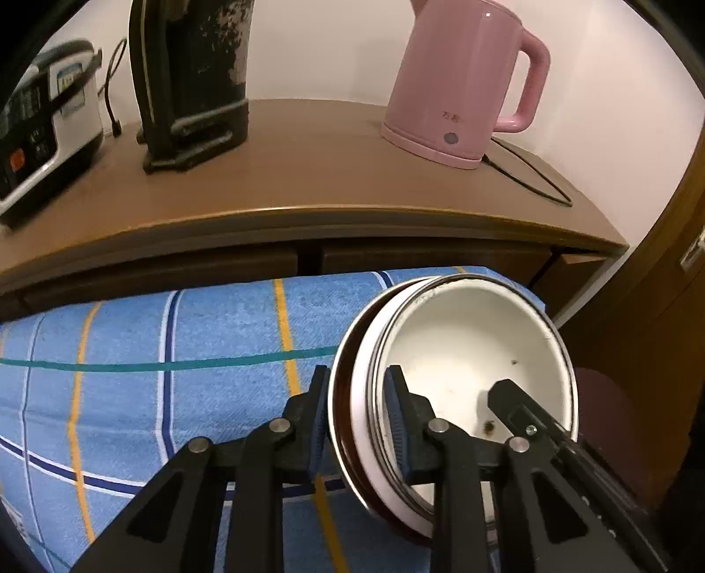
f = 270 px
**Question:** Judge whether the wooden counter seen at (x=309, y=176) lies more than 0.11 m away from the camera.
**Answer:** yes

**Question:** The dark-rimmed plate seen at (x=342, y=397) or the spot at (x=445, y=171): which one is farther away from the camera?
**Answer:** The spot at (x=445, y=171) is more distant.

**Question:** Tell me how far into the scene the blue plaid cloth seen at (x=176, y=353) sits, measured from the camera.
**Answer:** Somewhere near 0.140 m.

**Question:** The pink electric kettle seen at (x=467, y=84) and the white enamel bowl seen at (x=476, y=353): which one is nearer to the camera?
**Answer:** Looks like the white enamel bowl.

**Question:** How far apart are the pink electric kettle seen at (x=467, y=84) and the blue plaid cloth seen at (x=176, y=353) in real space, point to point?
**Answer:** About 0.360 m apart.

**Question:** Please give distance of the dark-rimmed plate seen at (x=342, y=397) from the wooden counter seen at (x=309, y=176).
**Answer:** About 0.178 m, straight-line.

**Question:** Is distance camera to the spot at (x=240, y=113) smaller than 0.1 m?
**Answer:** no

